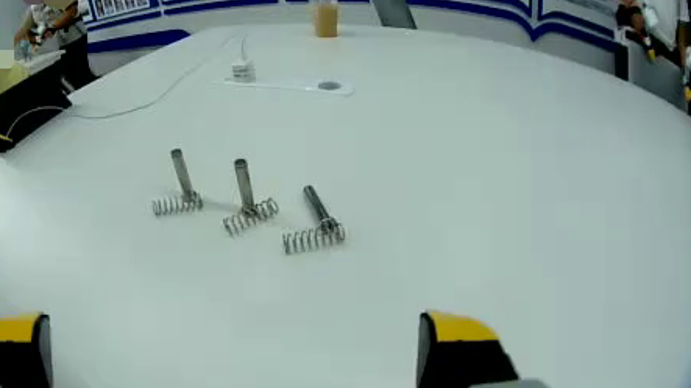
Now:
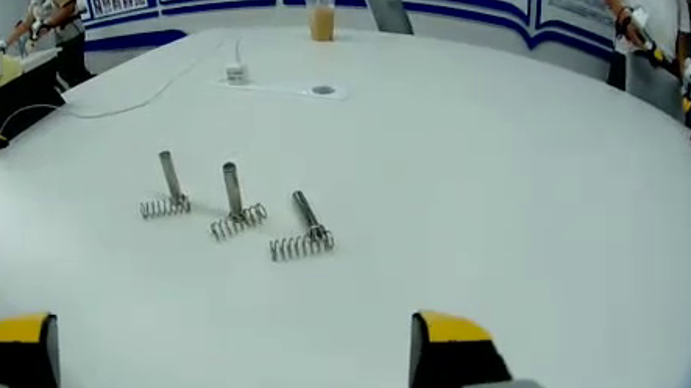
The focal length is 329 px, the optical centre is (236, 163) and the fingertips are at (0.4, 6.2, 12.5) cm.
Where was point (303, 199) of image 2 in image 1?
[314, 193]
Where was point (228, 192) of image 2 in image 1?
[240, 188]
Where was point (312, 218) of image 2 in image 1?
[323, 212]
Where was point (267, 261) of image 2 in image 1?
[279, 254]
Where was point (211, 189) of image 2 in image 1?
[222, 185]
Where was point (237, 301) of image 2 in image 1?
[251, 295]
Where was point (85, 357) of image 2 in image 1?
[86, 356]
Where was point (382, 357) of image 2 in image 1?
[388, 355]
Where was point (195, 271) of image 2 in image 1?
[208, 267]
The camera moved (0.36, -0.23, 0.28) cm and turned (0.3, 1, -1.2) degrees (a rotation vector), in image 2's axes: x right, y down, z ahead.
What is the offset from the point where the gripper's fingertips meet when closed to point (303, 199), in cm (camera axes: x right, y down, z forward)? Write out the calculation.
In image 1: (314, 193)
Lens distortion: small
Without the rotation = (314, 193) rotated by (-0.3, -1, 1.2) degrees = (307, 196)
Shift in x = 307 - 303 = 4 px, too small to triangulate
Depth by eye ≈ 30.6 cm
Right of the camera ≈ 6.4 cm
Down from the camera ≈ 3.4 cm
Offset = (right, down, depth) - fingertips = (6.4, 3.4, 30.6) - (0.4, 6.2, 12.5) = (6.0, -2.8, 18.1) cm
Between the fingers? no
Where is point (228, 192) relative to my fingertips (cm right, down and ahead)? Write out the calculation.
In image 1: (240, 188)
Lens distortion: small
Without the rotation = (240, 188) rotated by (-0.3, -1, 1.2) degrees = (234, 190)
Shift in x = 234 - 228 = 6 px, too small to triangulate
Depth by eye ≈ 29.1 cm
Right of the camera = (x - centre x) * depth / focal length = (228 - 236) * 29.1 / 329 = -0.7 cm
Down from the camera = (y - centre y) * depth / focal length = (192 - 163) * 29.1 / 329 = 2.6 cm
Offset = (right, down, depth) - fingertips = (-0.7, 2.6, 29.1) - (0.4, 6.2, 12.5) = (-1.1, -3.6, 16.6) cm
Between the fingers? no
